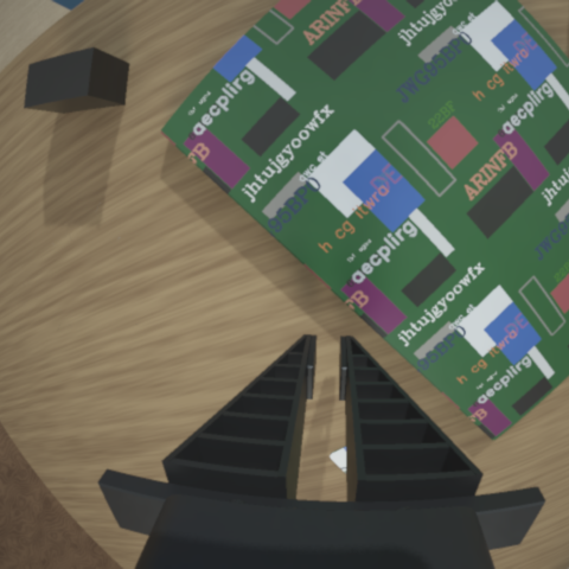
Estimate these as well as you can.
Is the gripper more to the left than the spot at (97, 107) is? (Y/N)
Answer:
N
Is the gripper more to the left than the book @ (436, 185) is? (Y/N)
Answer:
Y
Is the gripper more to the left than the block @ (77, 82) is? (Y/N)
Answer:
N
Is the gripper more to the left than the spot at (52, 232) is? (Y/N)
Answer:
N
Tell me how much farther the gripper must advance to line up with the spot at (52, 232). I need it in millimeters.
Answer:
approx. 16 millimeters
